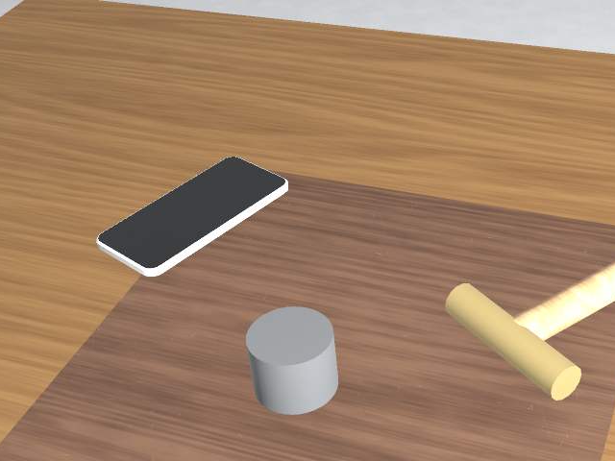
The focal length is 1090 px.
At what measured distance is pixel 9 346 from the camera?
0.812m

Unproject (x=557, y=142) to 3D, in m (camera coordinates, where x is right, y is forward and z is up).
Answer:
(0.223, 0.966, 0.078)

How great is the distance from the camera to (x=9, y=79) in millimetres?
1164

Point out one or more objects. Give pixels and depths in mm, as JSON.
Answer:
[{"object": "cylinder", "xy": [292, 360], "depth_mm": 703}, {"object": "hammer", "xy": [586, 298], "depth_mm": 759}, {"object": "phone", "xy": [191, 215], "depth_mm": 912}]

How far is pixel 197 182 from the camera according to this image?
951 mm

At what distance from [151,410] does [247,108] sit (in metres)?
0.408

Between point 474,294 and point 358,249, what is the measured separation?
129 mm

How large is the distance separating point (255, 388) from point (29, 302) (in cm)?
22.0

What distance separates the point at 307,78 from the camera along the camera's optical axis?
43.55 inches

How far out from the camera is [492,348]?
29.37 inches

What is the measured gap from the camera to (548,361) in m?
0.707

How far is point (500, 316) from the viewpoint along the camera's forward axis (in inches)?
29.37

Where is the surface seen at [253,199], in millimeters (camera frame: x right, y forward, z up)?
(-46, 923, 26)

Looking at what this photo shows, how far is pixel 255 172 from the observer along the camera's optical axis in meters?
0.957

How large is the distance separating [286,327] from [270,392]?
44 millimetres
